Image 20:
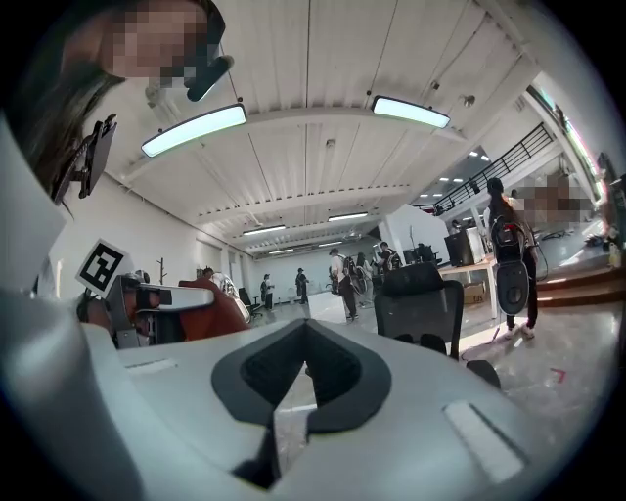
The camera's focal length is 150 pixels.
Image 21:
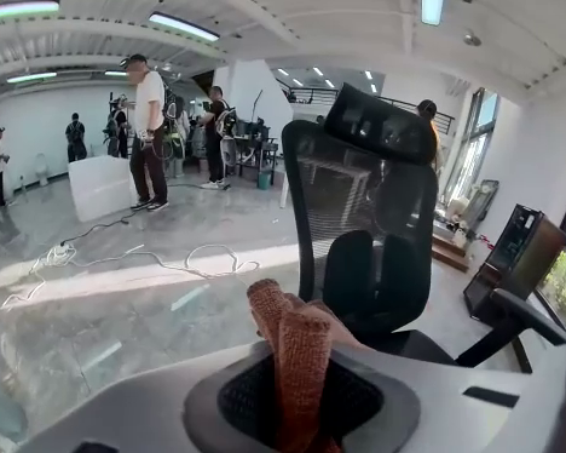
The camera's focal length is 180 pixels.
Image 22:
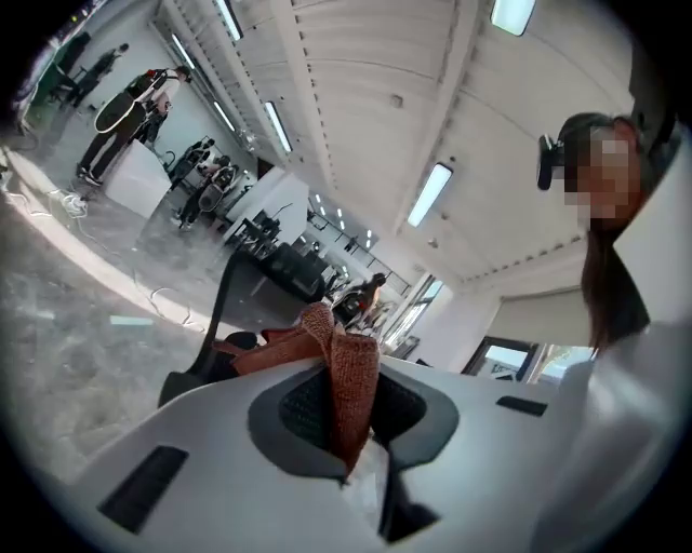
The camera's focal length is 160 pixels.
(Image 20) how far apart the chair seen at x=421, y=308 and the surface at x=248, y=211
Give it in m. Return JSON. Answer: {"value_m": 3.50}
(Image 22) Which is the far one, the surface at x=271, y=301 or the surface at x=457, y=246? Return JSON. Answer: {"value": "surface at x=457, y=246"}
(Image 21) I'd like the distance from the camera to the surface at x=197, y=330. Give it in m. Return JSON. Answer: {"value_m": 0.81}
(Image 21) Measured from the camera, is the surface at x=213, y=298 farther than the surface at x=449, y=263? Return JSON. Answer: {"value": false}
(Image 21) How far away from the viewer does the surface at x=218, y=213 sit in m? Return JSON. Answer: {"value_m": 2.22}
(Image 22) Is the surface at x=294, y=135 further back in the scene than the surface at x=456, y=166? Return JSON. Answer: {"value": true}
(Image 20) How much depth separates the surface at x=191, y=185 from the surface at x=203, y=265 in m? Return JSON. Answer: {"value_m": 1.45}
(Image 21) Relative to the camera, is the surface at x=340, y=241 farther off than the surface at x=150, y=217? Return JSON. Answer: {"value": false}
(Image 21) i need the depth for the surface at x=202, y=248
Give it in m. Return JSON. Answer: {"value_m": 1.50}
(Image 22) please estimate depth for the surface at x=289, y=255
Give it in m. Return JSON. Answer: {"value_m": 0.69}
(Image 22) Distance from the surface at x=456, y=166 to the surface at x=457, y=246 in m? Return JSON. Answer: {"value_m": 1.52}
